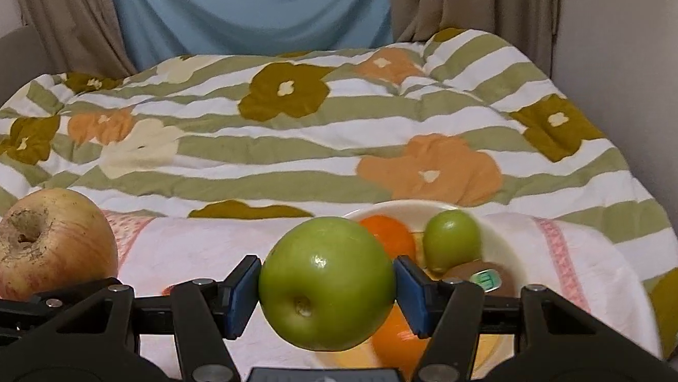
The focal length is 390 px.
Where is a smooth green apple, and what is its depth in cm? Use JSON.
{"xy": [327, 283], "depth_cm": 11.5}
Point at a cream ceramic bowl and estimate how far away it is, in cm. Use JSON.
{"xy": [506, 251], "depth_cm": 30.4}
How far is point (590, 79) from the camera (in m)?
1.016
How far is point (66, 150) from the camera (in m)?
0.937
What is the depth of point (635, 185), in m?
0.550
